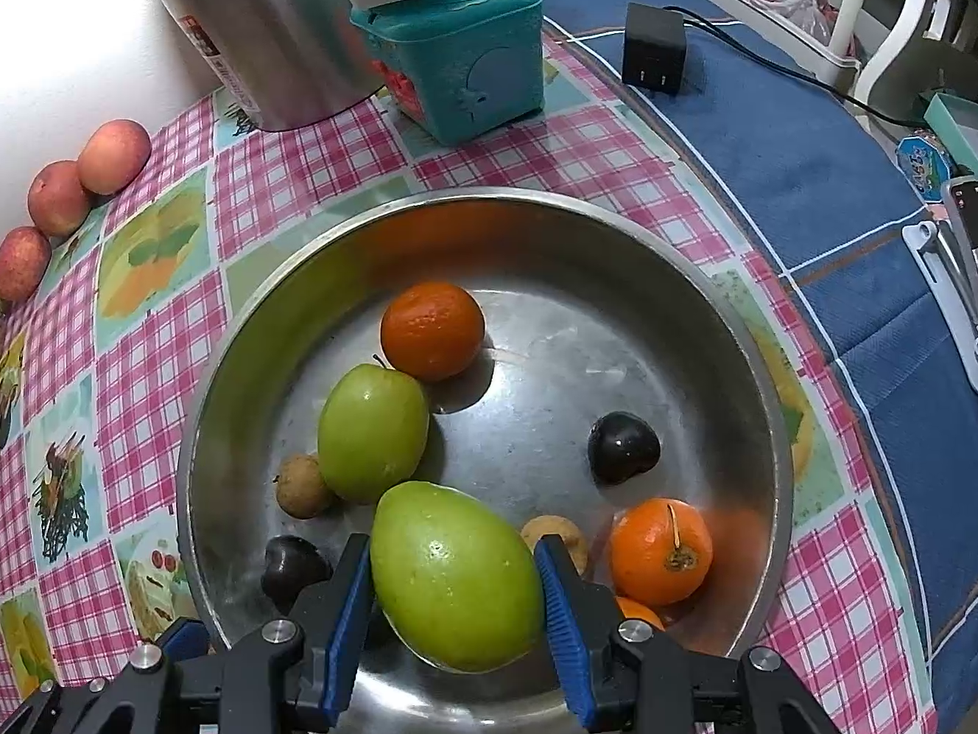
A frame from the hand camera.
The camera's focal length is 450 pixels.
Suppose the robot picks up the green apple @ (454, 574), then the black adapter. Which way does its hand move between the picks, right or left? Answer in JSON.
=> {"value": "right"}
To put the green apple on the opposite side of the black adapter in the camera's view, should it be moved right or left? Answer in JSON.
=> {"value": "right"}
Someone says the green apple is farther from the camera than the black adapter. Are they right? Answer in JSON.
=> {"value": "no"}
